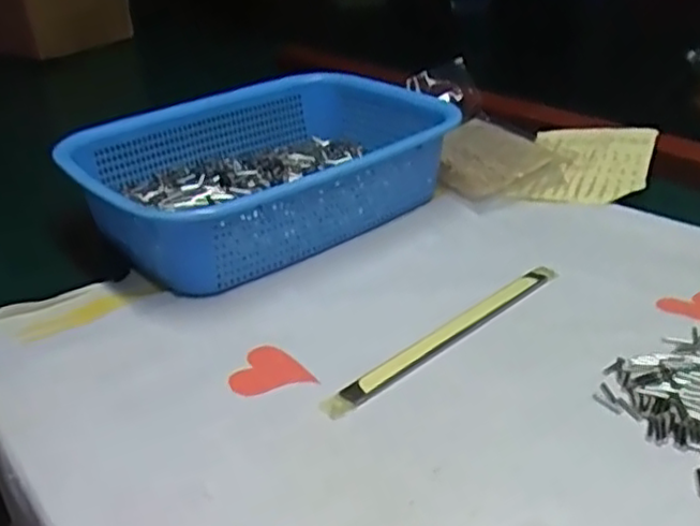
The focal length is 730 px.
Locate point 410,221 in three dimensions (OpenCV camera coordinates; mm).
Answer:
(48, -33, 579)

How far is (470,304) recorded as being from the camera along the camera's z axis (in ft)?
1.527

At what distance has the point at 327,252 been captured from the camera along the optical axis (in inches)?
21.24

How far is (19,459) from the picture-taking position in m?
0.375

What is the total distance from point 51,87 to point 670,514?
1.293 metres

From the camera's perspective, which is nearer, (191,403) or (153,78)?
(191,403)

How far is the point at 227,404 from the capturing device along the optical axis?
40.0cm

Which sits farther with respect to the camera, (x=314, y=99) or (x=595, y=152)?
(x=314, y=99)

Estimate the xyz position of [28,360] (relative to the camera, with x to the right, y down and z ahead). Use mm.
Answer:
(-198, 60, 449)

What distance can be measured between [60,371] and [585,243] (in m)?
0.360

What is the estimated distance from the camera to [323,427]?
378mm

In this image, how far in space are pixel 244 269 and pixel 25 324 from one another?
5.88 inches

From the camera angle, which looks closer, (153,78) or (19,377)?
(19,377)

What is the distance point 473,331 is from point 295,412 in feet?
0.399

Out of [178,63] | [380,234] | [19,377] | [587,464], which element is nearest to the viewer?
[587,464]

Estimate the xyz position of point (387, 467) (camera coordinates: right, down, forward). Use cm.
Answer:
(1.8, 9.8, 34.9)

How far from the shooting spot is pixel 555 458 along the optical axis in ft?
1.153

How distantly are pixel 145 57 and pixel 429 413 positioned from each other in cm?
97.2

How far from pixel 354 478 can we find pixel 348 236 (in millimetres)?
237

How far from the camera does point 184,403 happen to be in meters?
0.402

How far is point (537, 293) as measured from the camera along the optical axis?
0.474m

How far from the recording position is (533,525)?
31.7 centimetres

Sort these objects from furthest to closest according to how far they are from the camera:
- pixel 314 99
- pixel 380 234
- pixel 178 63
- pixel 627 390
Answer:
1. pixel 178 63
2. pixel 314 99
3. pixel 380 234
4. pixel 627 390
